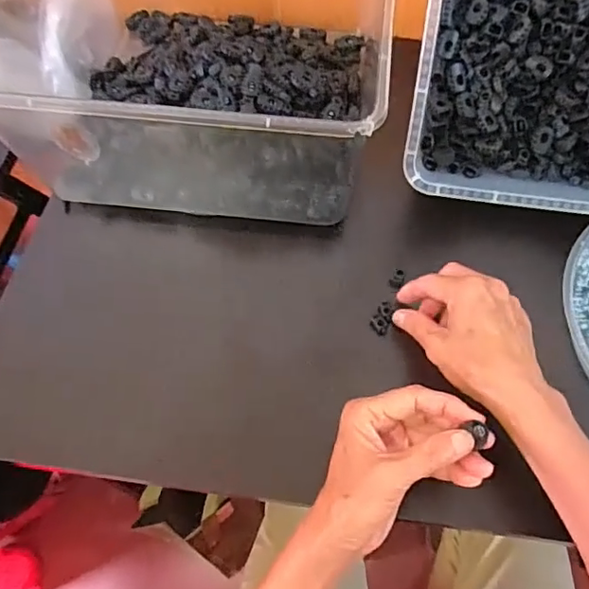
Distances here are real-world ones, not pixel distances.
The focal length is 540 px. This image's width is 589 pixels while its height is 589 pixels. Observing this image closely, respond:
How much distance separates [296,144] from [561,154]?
21.8 cm

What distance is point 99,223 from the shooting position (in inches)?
20.94

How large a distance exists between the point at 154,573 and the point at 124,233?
31.45 inches

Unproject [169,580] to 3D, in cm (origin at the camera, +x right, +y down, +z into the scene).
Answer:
(-24.2, 55.6, 107.6)

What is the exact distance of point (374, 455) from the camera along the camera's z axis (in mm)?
320

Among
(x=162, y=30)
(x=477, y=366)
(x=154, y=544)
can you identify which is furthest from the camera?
(x=154, y=544)

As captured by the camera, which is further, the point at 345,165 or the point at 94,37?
the point at 94,37

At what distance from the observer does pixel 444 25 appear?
418 millimetres

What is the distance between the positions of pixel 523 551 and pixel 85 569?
2.897 ft

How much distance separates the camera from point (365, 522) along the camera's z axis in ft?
0.996

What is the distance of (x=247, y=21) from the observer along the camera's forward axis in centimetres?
57.9

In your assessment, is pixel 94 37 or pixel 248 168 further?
pixel 94 37

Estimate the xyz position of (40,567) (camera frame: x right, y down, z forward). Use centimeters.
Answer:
(-48.2, 52.0, 106.5)

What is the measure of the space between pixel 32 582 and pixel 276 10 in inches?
43.79

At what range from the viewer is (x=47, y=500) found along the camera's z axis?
1.111 meters

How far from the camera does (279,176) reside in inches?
17.35

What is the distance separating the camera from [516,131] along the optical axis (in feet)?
1.423

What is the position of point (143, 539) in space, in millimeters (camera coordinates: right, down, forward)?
(-295, 481, 1088)

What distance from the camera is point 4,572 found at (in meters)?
1.055

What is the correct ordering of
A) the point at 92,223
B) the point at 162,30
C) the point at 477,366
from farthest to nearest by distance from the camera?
the point at 162,30
the point at 92,223
the point at 477,366

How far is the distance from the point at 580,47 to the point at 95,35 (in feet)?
1.513

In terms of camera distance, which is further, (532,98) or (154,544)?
(154,544)

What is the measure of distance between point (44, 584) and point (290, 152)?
1.021 m
